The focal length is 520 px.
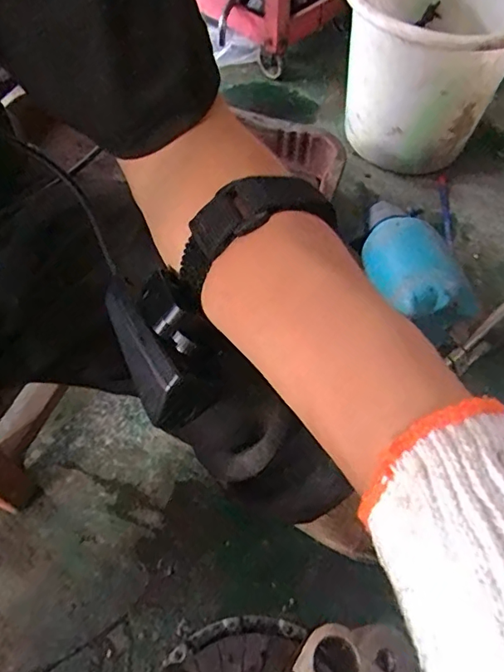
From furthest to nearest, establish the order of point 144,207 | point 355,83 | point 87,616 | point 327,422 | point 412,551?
point 355,83, point 87,616, point 144,207, point 327,422, point 412,551

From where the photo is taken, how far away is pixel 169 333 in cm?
21.0

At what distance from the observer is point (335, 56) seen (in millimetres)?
1026

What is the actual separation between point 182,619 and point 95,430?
10.33 inches

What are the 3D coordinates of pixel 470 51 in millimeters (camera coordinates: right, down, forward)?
(310, -405, 699)

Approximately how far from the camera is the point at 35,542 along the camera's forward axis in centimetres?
65.6

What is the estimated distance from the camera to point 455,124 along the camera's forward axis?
847 millimetres

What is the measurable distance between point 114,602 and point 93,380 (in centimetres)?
35.9

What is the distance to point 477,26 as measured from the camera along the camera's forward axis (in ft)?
2.806

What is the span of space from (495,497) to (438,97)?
851 mm

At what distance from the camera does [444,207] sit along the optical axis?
926 millimetres

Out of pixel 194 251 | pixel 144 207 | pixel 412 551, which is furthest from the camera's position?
pixel 144 207

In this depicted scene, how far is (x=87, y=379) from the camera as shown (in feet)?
1.298

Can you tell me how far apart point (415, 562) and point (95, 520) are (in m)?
0.638

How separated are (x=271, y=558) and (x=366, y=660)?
0.517m

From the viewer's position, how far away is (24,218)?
374mm

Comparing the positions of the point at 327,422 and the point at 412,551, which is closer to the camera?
the point at 412,551

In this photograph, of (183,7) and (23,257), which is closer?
(183,7)

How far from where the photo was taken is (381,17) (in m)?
0.697

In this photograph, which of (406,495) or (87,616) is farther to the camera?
(87,616)

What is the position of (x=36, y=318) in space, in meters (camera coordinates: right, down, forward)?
(-0.159, -0.014, 0.387)

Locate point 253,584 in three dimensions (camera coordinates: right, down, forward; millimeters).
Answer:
(3, 292, 637)

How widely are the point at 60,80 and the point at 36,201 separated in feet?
0.566
